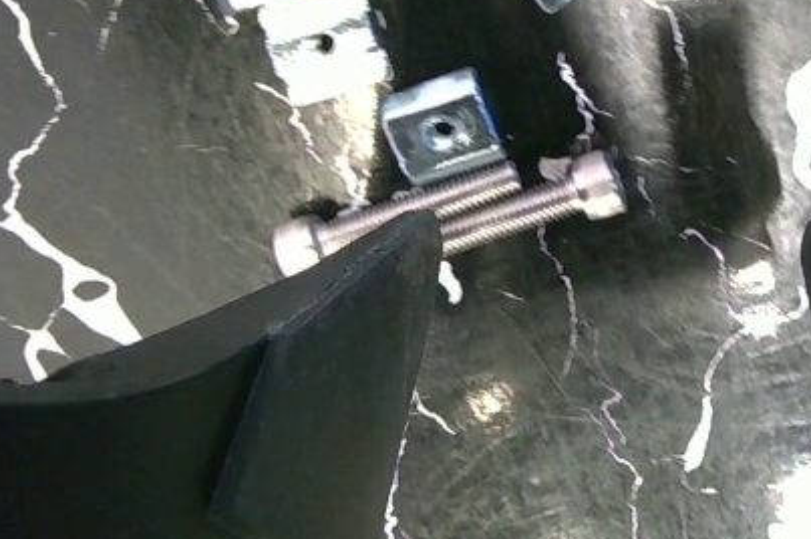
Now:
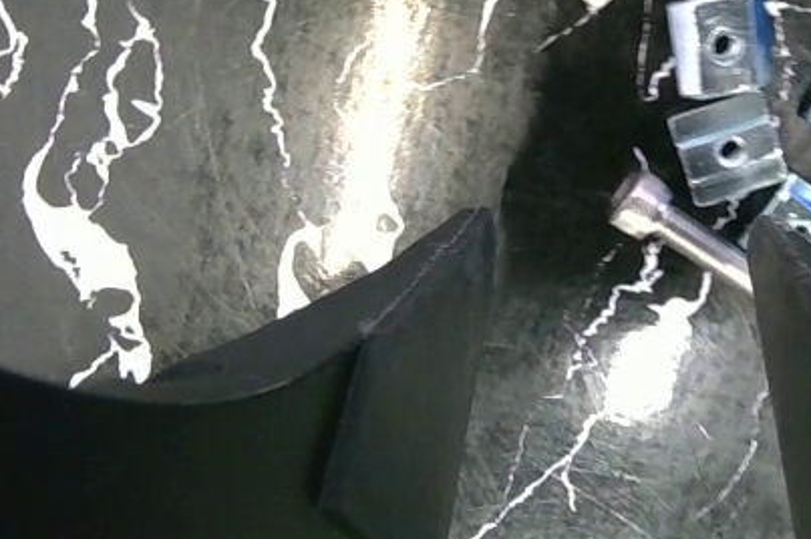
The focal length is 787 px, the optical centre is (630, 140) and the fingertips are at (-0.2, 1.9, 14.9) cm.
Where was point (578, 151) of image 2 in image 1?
[209, 118]
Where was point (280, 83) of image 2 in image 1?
out of view
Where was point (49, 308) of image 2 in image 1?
out of view
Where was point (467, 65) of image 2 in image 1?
[51, 105]
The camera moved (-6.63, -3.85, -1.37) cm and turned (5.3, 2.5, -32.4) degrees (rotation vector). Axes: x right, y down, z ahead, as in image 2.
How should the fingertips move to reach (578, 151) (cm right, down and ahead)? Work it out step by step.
Same point in image 1: (209, 118)
Lens distortion: small
Without the rotation = (209, 118) rotated by (-5.3, -2.5, 32.4) degrees = (230, -47)
Parallax in x = 230 − 578 = -348 px
Pixels from centre = 230 − 630 = -400 px
Depth = (focal length × move right − pixels from centre × move ahead) ÷ parallax = (787 × (-6.63) − (-400) × (-1.37)) ÷ (-348) = (-5217.81 − 548) ÷ (-348) = -5765.81 ÷ (-348) = 16.6 cm
Right of the camera = (x − centre x) × depth ÷ focal length = (578 − 630) × 16.6 ÷ 787 = -1.1 cm
Down from the camera = (y − centre y) × depth ÷ focal length = (151 − 140) × 16.6 ÷ 787 = 0.2 cm
From the fingertips = (right, down, depth) − fingertips = (-1.1, 0.2, 16.6) − (-0.2, 1.9, 14.9) = (-0.9, -1.7, 1.7) cm
Between the fingers? no
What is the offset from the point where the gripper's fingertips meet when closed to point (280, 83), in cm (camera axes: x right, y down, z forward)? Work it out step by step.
Same point in image 1: out of view, so can't triangulate
Depth by eye ≈ 15.9 cm
Right of the camera = (x − centre x) × depth ÷ focal length = (280 − 630) × 15.9 ÷ 787 = -7.1 cm
Down from the camera = (y − centre y) × depth ÷ focal length = (83 − 140) × 15.9 ÷ 787 = -1.2 cm
From the fingertips = (right, down, depth) − fingertips = (-7.1, -1.2, 15.9) − (-0.2, 1.9, 14.9) = (-6.9, -3.1, 1.0) cm
Between the fingers? no
